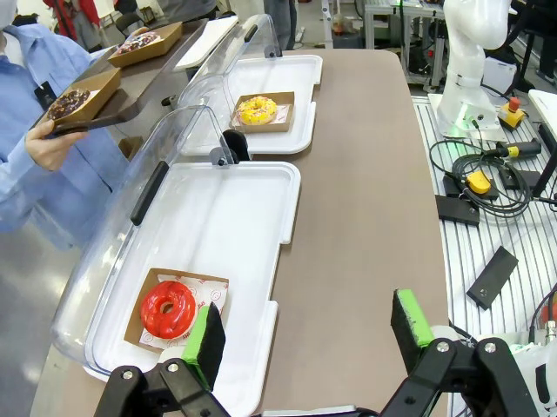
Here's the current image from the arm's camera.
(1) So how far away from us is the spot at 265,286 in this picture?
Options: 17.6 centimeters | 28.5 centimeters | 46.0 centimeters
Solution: 46.0 centimeters
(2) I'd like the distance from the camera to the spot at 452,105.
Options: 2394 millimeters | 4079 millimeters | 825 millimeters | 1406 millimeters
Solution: 825 millimeters
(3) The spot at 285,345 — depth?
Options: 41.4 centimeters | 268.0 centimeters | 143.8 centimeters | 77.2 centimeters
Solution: 41.4 centimeters
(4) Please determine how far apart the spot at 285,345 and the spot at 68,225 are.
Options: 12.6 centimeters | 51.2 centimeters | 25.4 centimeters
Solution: 51.2 centimeters
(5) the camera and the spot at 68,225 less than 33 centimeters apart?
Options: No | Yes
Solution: No
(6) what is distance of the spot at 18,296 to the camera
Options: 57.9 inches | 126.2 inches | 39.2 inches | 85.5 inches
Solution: 57.9 inches
